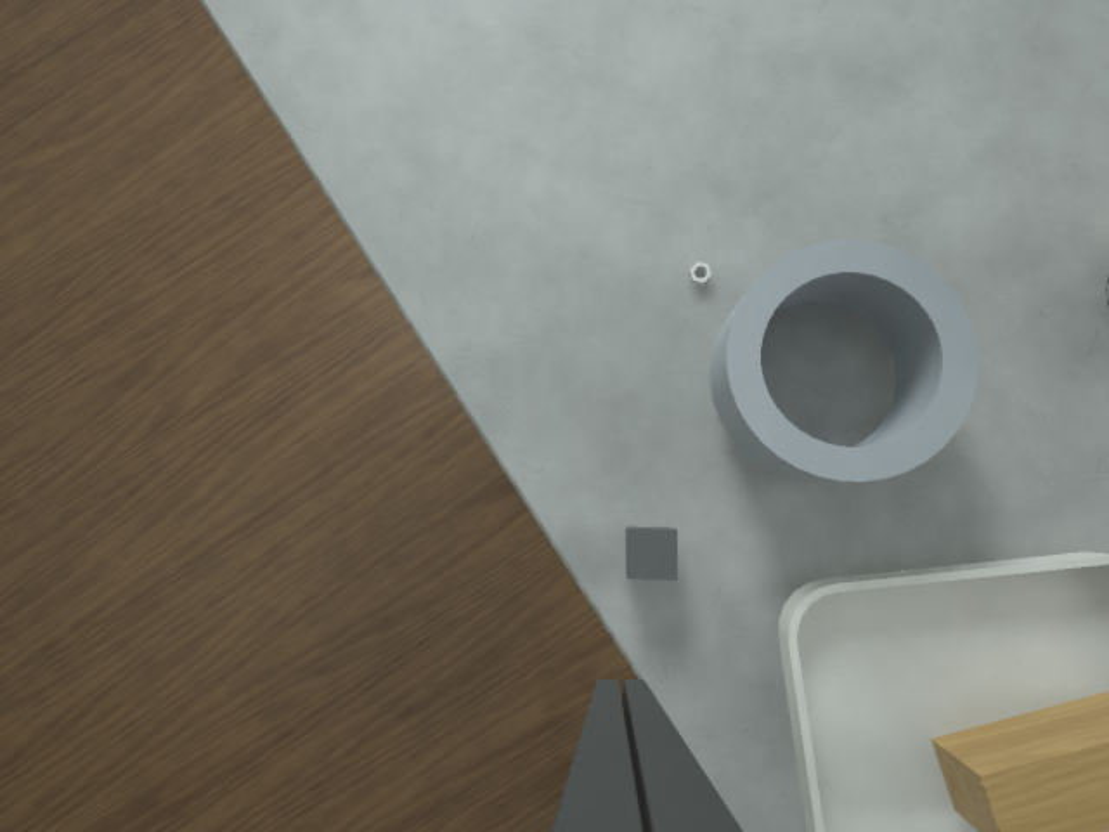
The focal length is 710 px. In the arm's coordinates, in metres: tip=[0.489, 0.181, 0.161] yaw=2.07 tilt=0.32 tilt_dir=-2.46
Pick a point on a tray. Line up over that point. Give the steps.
Tray: pixel (929, 676)
Spot straight below the gripper: (606, 563)
Offset right in the picture ≈ 0.150 m
Offset up in the picture ≈ -0.049 m
Picture right, in the arm's axes = (cos(yaw), sin(yaw)) = (cos(2.07), sin(2.07)) = (-0.479, 0.878)
Picture up, in the arm's axes = (-sin(yaw), cos(yaw)) = (-0.878, -0.479)
Move = offset right × picture right + offset up × picture up = 0.150 × (-0.479, 0.878) + (-0.049) × (-0.878, -0.479) = (-0.029, 0.155) m
Target = tip + move = (0.489, 0.181) + (-0.029, 0.155) = (0.460, 0.336) m
Distance to move = √((-0.029)² + 0.155²) = 0.158 m
Lined up before moving (within 0.02 m)? 0.158 ≥ 0.02, so no
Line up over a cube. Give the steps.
Cube: pixel (652, 553)
Spot straight below the gripper: (606, 563)
Offset right in the picture ≈ 0.021 m
Offset up in the picture ≈ 0.007 m
Picture right, in the arm's axes = (cos(yaw), sin(yaw)) = (cos(2.07), sin(2.07)) = (-0.479, 0.878)
Picture up, in the arm's axes = (-sin(yaw), cos(yaw)) = (-0.878, -0.479)
Move = offset right × picture right + offset up × picture up = 0.021 × (-0.479, 0.878) + 0.007 × (-0.878, -0.479) = (-0.016, 0.015) m
Target = tip + move = (0.489, 0.181) + (-0.016, 0.015) = (0.473, 0.196) m
Distance to move = √((-0.016)² + 0.015²) = 0.022 m
Lined up before moving (within 0.02 m)? 0.022 ≥ 0.02, so no
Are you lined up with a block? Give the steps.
Block: pixel (1033, 770)
Spot straight below the gripper: (606, 563)
Offset right in the picture ≈ 0.169 m
Offset up in the picture ≈ -0.074 m
Picture right, in the arm's axes = (cos(yaw), sin(yaw)) = (cos(2.07), sin(2.07)) = (-0.479, 0.878)
Picture up, in the arm's axes = (-sin(yaw), cos(yaw)) = (-0.878, -0.479)
Move = offset right × picture right + offset up × picture up = 0.169 × (-0.479, 0.878) + (-0.074) × (-0.878, -0.479) = (-0.016, 0.184) m
Target = tip + move = (0.489, 0.181) + (-0.016, 0.184) = (0.473, 0.365) m
Distance to move = √((-0.016)² + 0.184²) = 0.185 m
Lined up (within 0.02 m)? 0.185 ≥ 0.02, so no
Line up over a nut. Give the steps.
Nut: pixel (704, 267)
Spot straight below the gripper: (606, 563)
Offset right in the picture ≈ 0.048 m
Offset up in the picture ≈ 0.147 m
Picture right, in the arm's axes = (cos(yaw), sin(yaw)) = (cos(2.07), sin(2.07)) = (-0.479, 0.878)
Picture up, in the arm's axes = (-sin(yaw), cos(yaw)) = (-0.878, -0.479)
Move = offset right × picture right + offset up × picture up = 0.048 × (-0.479, 0.878) + 0.147 × (-0.878, -0.479) = (-0.152, -0.028) m
Target = tip + move = (0.489, 0.181) + (-0.152, -0.028) = (0.337, 0.153) m
Distance to move = √((-0.152)² + (-0.028)²) = 0.155 m
Lined up before moving (within 0.02 m)? 0.155 ≥ 0.02, so no
